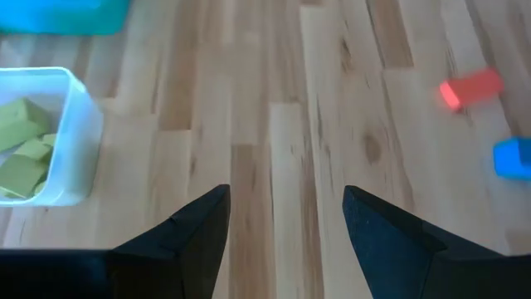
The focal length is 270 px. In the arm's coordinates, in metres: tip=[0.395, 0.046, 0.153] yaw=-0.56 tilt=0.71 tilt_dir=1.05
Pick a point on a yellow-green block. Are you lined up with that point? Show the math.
Yellow-green block: at (22, 171)
Going straight down, the gripper lands at: (283, 231)
Error right in the image ~ -0.240 m
Error up in the image ~ 0.049 m
Image right, in the arm's axes = (cos(yaw), sin(yaw)) = (cos(-0.56), sin(-0.56)) = (0.847, -0.531)
Image up, in the arm's axes = (-sin(yaw), cos(yaw)) = (0.531, 0.847)
Move = error right * image right + error up * image up = -0.240 * (0.847, -0.531) + 0.049 * (0.531, 0.847) = (-0.177, 0.169) m
New position = tip + move = (0.395, 0.046) + (-0.177, 0.169) = (0.218, 0.215) m
Distance to move = sqrt((-0.177)**2 + 0.169**2) = 0.245 m
Lined up (within 0.02 m)? 0.245 >= 0.02, so no
